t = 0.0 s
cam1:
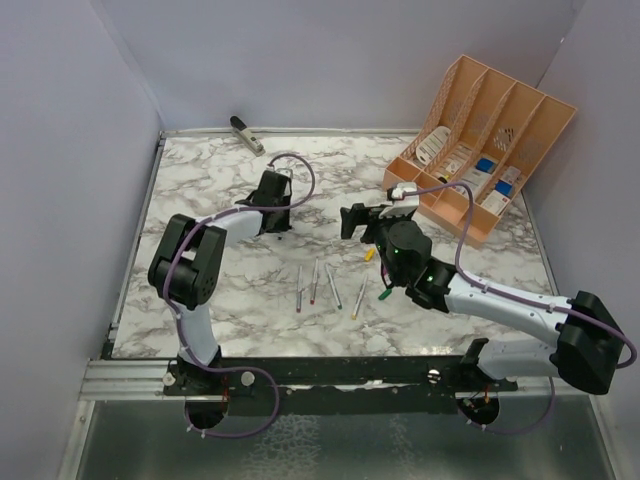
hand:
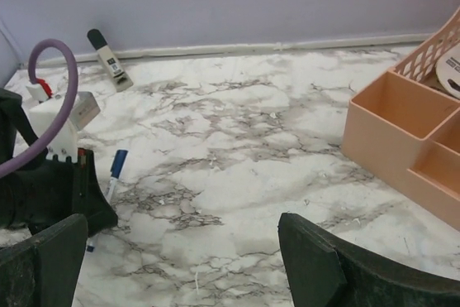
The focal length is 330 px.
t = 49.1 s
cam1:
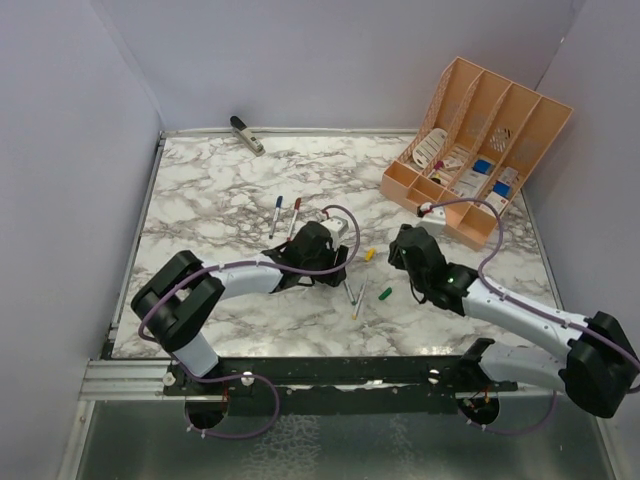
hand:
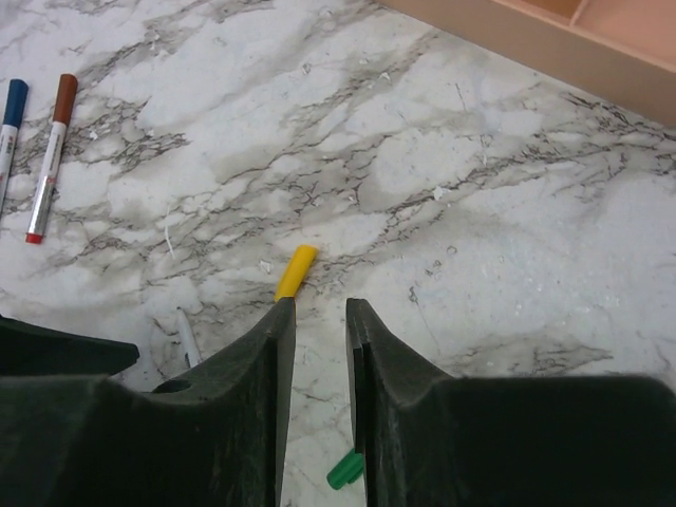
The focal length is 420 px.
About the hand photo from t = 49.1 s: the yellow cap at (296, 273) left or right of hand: Left.
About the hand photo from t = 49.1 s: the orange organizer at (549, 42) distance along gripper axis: 6.2 inches.
